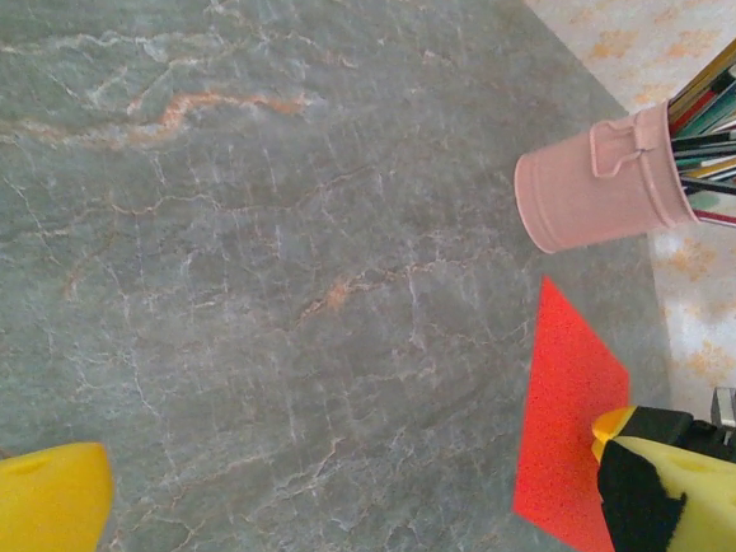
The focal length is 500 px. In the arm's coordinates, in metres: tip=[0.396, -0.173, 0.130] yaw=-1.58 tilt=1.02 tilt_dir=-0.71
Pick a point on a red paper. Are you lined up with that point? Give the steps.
Red paper: at (577, 380)
Where the gripper would land if lowered vertically: (114, 442)
Gap right in the image ≈ 0.389 m
Gap up in the image ≈ 0.034 m
Image right, in the arm's axes = (cos(yaw), sin(yaw)) = (cos(-1.58), sin(-1.58)) = (-0.009, -1.000)
Image up, in the arm's axes = (-sin(yaw), cos(yaw)) = (1.000, -0.009)
Move = gap right × image right + gap up × image up = 0.389 × (-0.009, -1.000) + 0.034 × (1.000, -0.009) = (0.030, -0.389) m
Goal = tip + move = (0.396, -0.173) + (0.030, -0.389) = (0.426, -0.562) m
Distance to move = √(0.030² + (-0.389)²) = 0.390 m
Lined up (within 0.02 m)? 0.390 ≥ 0.02, so no
